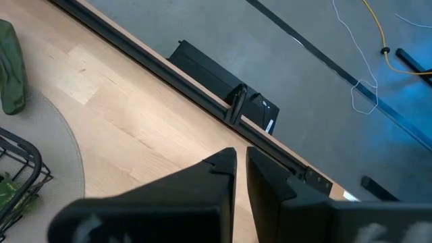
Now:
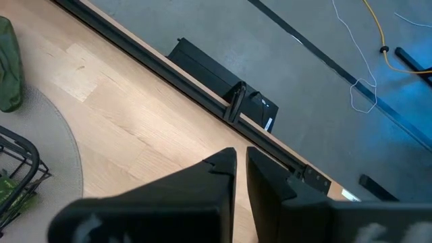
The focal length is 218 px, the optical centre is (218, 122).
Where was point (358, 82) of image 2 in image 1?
[359, 83]
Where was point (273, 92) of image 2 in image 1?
[274, 94]
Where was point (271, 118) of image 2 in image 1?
[272, 120]
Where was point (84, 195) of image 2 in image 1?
[85, 196]
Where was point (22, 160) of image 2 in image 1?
[25, 163]
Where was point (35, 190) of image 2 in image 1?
[37, 192]
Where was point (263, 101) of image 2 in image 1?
[264, 103]
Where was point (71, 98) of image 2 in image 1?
[72, 100]
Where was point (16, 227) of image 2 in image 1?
[18, 229]
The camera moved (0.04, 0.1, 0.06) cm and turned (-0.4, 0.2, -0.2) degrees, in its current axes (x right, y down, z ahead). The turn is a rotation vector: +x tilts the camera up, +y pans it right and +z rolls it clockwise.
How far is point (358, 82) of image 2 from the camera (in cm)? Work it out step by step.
In image 1: (359, 83)
Lens distortion: small
With the camera's turn undone = (359, 83) rotated by (0.4, -0.2, 0.2) degrees = (358, 82)
Shift in x = 358 − 358 = 0 px, too small to triangulate
Depth ≈ 184.7 cm
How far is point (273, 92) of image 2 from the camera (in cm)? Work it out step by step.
In image 1: (274, 94)
Lens distortion: small
With the camera's turn undone = (274, 94) rotated by (0.4, -0.2, 0.2) degrees = (273, 93)
Shift in y = 93 − 92 = 1 px, too small to triangulate
Depth ≈ 149.6 cm
